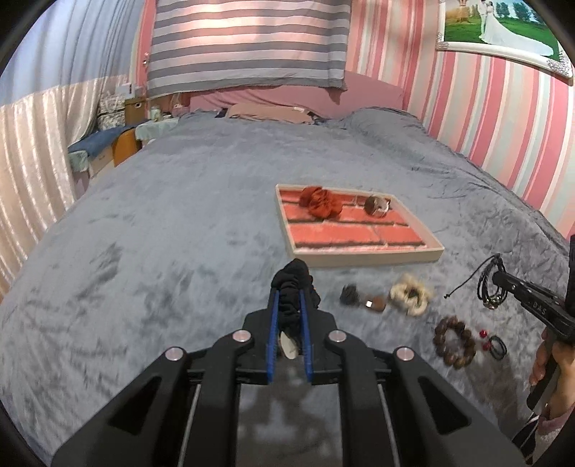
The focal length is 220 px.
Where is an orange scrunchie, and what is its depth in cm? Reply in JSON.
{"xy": [322, 205], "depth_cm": 47.2}
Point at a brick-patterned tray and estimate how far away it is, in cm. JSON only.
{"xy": [354, 239], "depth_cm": 42.8}
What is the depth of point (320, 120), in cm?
169.1
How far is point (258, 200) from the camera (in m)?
0.505
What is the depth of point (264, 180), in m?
0.596
